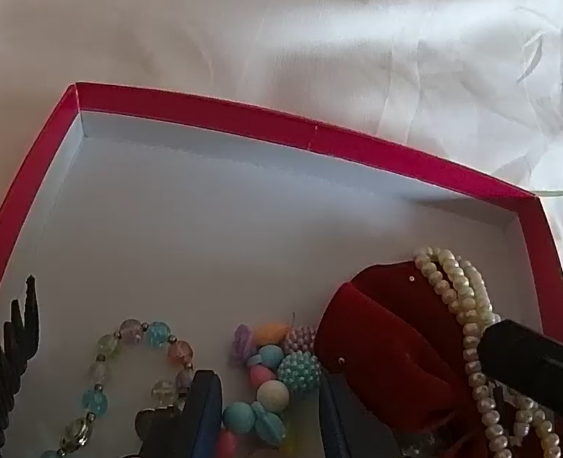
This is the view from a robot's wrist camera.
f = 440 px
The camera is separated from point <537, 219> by 18 cm.
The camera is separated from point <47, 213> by 14 cm.
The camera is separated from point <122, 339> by 13 cm.
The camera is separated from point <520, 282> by 18 cm.
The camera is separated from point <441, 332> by 14 cm.
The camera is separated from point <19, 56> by 18 cm.
